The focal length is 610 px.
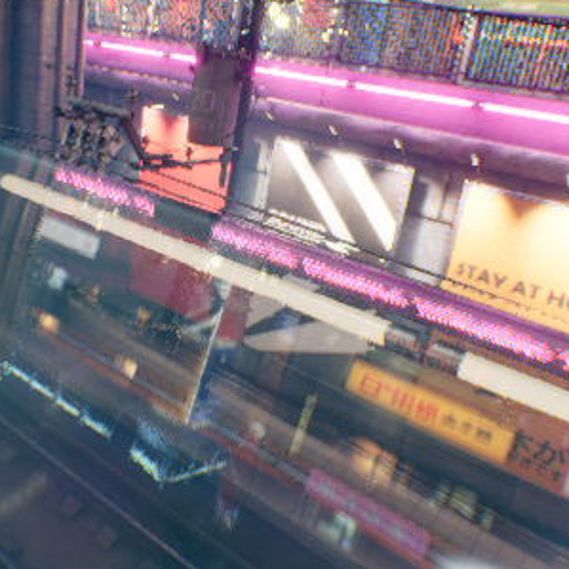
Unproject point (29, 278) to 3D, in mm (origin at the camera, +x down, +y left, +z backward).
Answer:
(-157, 6158, -13987)

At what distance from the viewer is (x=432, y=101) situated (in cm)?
1075

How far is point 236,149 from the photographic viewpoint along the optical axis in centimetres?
1092

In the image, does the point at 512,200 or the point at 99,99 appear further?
the point at 99,99

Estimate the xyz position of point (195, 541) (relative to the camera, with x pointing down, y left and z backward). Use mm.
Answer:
(4665, 1707, -11360)

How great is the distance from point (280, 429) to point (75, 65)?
353 inches

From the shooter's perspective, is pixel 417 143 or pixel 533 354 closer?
pixel 533 354

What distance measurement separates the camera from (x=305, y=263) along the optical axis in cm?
214

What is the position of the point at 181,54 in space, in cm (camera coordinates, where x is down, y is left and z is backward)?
(-523, 236, -1327)

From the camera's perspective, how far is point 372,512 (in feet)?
36.1

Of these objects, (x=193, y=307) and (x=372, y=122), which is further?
(x=193, y=307)

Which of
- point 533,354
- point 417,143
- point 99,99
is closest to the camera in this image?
point 533,354

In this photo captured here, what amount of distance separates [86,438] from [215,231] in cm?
1167

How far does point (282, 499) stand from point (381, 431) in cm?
264

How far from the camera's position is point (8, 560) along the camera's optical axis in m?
9.46

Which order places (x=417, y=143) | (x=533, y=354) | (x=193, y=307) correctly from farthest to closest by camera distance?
(x=193, y=307) > (x=417, y=143) > (x=533, y=354)

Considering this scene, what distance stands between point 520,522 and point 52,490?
8466 millimetres

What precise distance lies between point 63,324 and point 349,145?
8466 millimetres

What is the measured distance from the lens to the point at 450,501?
11727 millimetres

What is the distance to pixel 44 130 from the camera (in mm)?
12867

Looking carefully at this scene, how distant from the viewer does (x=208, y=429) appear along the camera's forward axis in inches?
482

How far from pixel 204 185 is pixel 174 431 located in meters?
4.99

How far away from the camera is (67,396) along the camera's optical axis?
13.2 metres
